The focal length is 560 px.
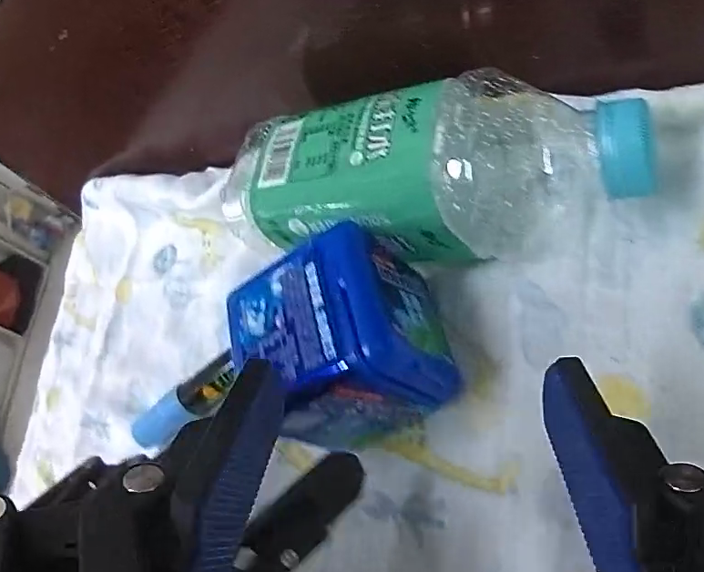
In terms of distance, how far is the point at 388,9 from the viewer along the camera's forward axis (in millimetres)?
161

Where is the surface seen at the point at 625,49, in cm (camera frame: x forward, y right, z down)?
(14.7, 8.4, -7.2)

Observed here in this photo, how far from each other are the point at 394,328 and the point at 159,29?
0.480 ft

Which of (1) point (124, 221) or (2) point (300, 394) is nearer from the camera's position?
(2) point (300, 394)

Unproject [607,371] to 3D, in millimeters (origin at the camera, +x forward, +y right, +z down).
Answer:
(155, 75, 27)

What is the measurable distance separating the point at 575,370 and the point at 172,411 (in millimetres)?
187

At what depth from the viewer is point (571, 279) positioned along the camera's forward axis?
17.0 centimetres

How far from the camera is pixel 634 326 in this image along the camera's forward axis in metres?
0.15

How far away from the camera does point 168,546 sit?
73mm

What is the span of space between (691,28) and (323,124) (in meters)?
0.12

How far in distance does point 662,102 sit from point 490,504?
0.14 metres

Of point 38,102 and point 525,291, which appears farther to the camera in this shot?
point 38,102

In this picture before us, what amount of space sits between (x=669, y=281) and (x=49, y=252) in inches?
90.24

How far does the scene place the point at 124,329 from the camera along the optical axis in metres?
0.31

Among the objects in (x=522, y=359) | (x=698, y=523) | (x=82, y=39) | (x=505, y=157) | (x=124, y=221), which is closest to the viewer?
(x=698, y=523)

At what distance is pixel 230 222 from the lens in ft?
0.68

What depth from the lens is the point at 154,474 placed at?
8.2 centimetres

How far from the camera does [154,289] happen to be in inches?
12.17

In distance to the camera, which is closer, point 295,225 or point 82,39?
point 295,225

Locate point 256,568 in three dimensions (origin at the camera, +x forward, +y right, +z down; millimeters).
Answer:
(129, -26, 72)

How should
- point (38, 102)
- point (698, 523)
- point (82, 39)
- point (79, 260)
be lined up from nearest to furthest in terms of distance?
point (698, 523) < point (82, 39) < point (38, 102) < point (79, 260)

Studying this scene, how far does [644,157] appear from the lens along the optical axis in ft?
0.43

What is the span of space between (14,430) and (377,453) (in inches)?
83.16
